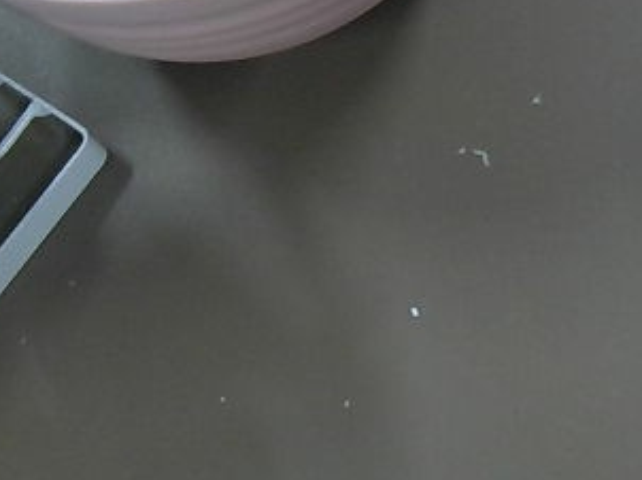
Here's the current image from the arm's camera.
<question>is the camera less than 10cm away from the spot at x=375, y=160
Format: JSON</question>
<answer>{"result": false}</answer>
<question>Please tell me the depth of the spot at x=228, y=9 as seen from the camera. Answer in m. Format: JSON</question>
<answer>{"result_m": 0.260}</answer>
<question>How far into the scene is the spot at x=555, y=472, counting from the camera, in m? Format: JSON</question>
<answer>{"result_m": 0.278}</answer>
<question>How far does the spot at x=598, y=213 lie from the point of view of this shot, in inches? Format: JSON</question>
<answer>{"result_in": 11.8}</answer>
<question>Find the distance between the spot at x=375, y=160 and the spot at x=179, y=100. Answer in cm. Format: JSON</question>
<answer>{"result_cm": 7.5}</answer>
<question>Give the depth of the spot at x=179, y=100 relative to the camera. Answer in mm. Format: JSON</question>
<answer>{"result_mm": 351}</answer>
